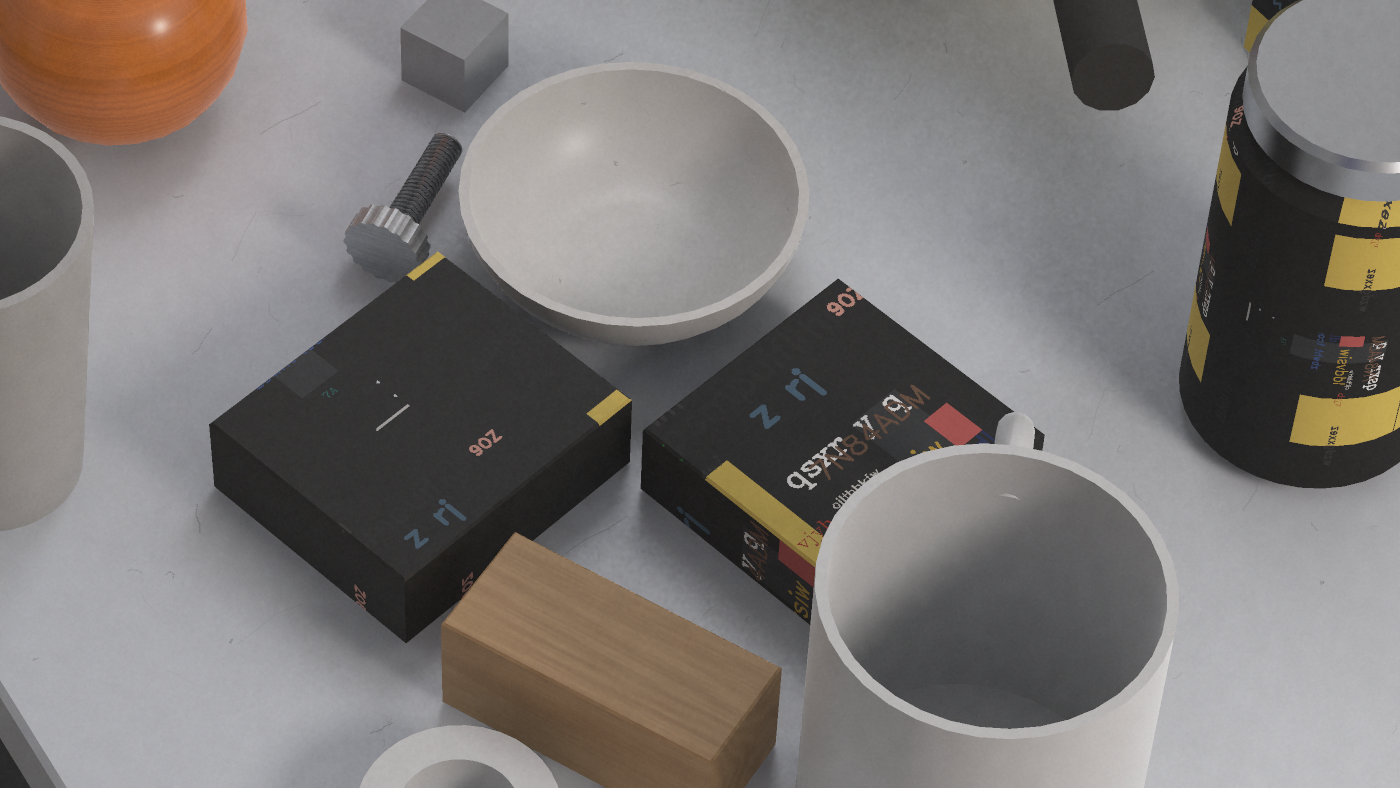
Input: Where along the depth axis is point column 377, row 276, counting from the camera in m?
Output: Approximately 1.29 metres.
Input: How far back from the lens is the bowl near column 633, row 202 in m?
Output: Approximately 1.30 metres.
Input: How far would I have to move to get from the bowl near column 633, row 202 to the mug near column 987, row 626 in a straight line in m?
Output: Approximately 0.20 metres.
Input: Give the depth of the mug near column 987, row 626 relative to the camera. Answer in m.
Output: Approximately 1.18 metres.
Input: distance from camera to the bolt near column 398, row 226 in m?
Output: Approximately 1.27 metres.
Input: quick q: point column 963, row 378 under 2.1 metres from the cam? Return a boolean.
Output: True
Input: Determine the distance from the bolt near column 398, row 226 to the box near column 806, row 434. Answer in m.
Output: Approximately 0.14 metres.
